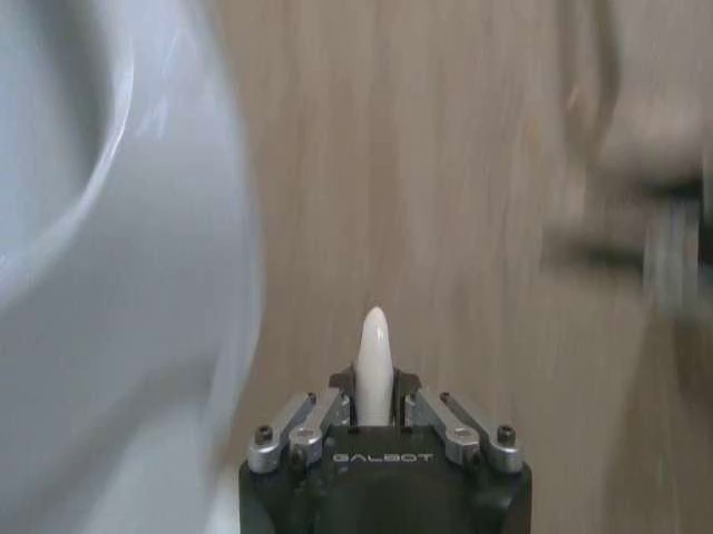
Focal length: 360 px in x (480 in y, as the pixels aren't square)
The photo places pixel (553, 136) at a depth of 41.8 centimeters.
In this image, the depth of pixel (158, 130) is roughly 18.8 centimeters.
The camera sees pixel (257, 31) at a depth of 57.7 centimeters.
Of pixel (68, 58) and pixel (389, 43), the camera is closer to pixel (68, 58).
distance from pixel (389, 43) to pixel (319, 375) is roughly 36.9 centimeters
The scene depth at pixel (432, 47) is 47.1 centimeters.
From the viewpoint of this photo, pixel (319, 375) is 53.7 centimeters away.
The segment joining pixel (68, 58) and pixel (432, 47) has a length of 40.5 centimeters.
